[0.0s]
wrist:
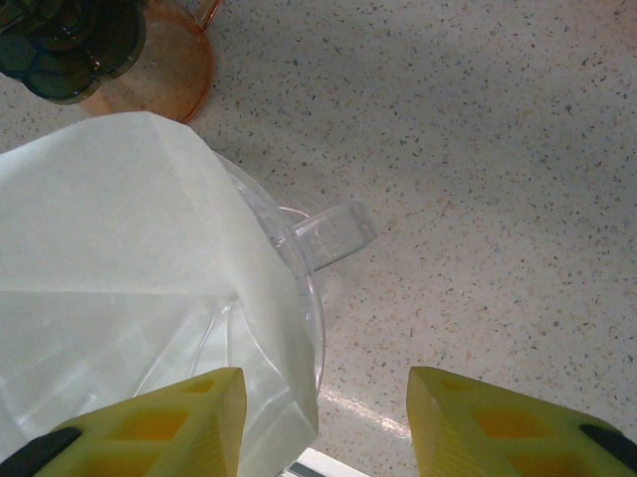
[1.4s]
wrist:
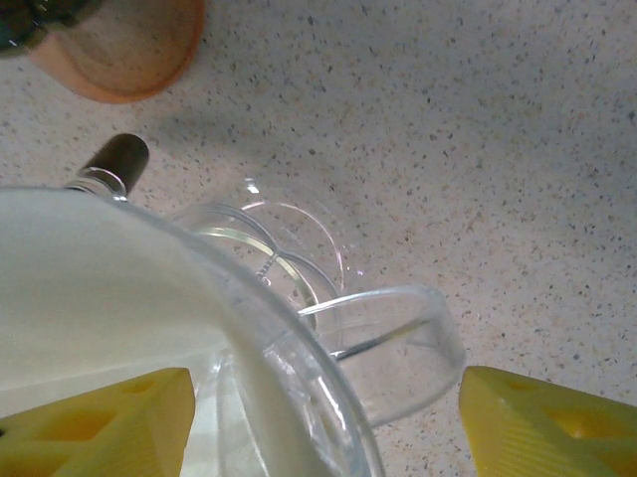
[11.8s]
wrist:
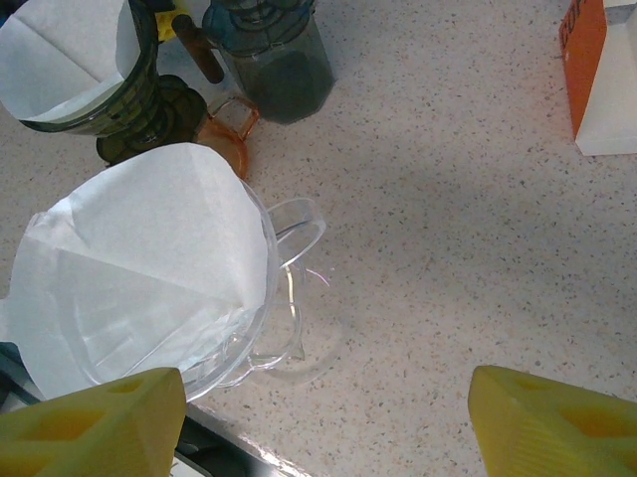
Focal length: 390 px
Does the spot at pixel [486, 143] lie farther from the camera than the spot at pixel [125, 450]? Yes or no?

yes

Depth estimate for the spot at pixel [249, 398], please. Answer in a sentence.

I'd estimate 32.2 cm.

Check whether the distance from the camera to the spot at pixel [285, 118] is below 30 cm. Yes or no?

no

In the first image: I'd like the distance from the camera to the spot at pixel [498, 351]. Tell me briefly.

Looks like 26.4 cm.

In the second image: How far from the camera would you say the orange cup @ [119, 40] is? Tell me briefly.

23.1 cm, roughly.

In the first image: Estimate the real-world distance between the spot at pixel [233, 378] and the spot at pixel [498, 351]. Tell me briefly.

Roughly 23.3 cm.

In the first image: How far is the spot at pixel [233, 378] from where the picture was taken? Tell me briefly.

Estimated at 8.3 cm.

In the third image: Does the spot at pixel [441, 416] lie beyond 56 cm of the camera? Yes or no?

no

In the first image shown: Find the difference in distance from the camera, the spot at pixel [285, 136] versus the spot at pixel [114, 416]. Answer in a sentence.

That's about 21.6 cm.

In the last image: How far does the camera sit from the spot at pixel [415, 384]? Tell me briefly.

About 29.6 cm.

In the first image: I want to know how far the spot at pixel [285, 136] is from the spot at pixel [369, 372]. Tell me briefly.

Straight line: 18.0 cm.

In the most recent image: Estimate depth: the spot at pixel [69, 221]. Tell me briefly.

Maybe 16.1 cm.

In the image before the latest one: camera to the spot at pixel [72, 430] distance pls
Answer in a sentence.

It's roughly 7.1 cm from the lens.

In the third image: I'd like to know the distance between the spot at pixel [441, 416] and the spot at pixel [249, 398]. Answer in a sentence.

I'd say 15.3 cm.

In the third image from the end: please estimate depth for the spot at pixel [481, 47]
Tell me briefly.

26.5 cm from the camera.

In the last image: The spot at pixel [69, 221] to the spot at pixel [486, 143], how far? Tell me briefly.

Best guess: 31.7 cm.

